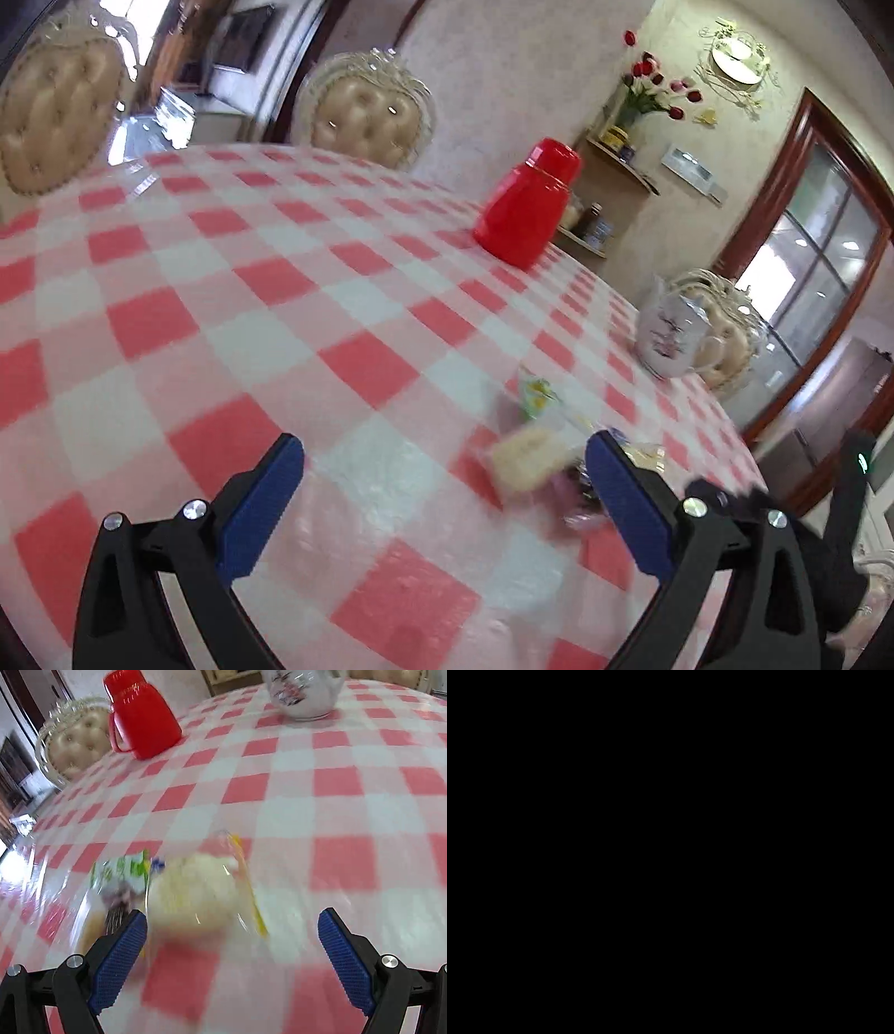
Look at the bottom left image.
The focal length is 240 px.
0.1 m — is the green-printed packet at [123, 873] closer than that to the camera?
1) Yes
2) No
2
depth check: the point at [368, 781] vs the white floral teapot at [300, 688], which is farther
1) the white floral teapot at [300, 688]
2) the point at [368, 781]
1
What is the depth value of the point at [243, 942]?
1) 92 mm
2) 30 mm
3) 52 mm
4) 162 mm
4
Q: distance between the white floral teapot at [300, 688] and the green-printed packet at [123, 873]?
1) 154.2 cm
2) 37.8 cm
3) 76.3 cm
2
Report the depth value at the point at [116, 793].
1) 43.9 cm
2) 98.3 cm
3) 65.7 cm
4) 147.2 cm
1
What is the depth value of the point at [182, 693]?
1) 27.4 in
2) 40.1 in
2
